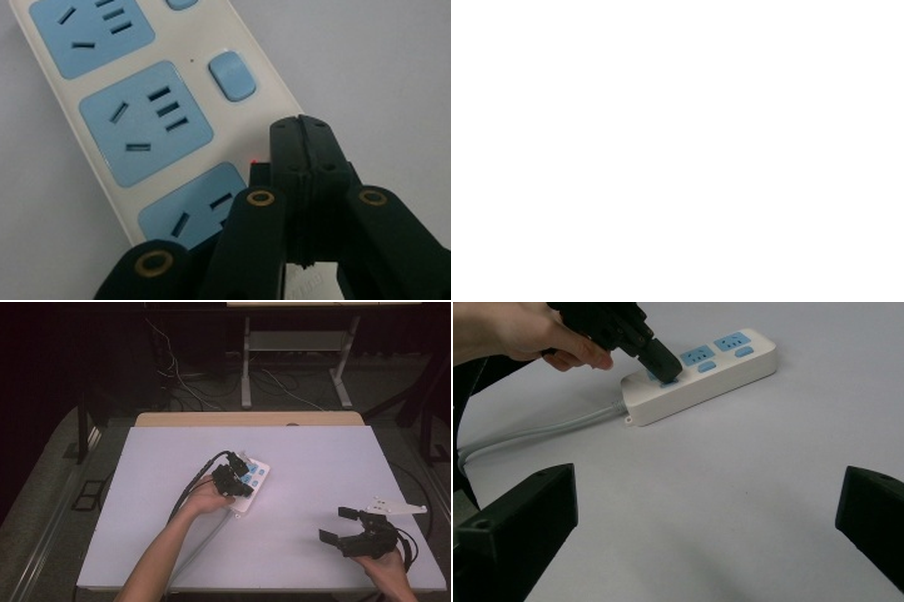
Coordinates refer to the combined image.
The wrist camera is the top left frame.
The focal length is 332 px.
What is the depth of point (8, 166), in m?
0.129
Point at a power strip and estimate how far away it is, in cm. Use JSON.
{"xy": [133, 93], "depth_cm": 11.4}
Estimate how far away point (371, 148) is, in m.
0.149
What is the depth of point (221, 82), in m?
0.117
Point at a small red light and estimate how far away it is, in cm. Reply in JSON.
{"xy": [253, 162], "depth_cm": 10.0}
